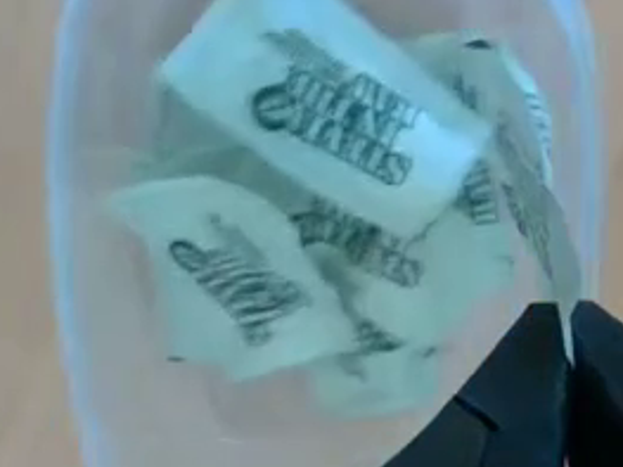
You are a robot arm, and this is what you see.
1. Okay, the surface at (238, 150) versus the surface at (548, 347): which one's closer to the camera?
the surface at (548, 347)
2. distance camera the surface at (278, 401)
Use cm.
approximately 20.7 cm
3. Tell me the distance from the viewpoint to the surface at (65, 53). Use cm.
approximately 17.4 cm
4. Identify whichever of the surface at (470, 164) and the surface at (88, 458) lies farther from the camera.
the surface at (88, 458)
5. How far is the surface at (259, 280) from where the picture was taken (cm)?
approximately 17.3 cm
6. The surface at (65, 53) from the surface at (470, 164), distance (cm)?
approximately 8.9 cm
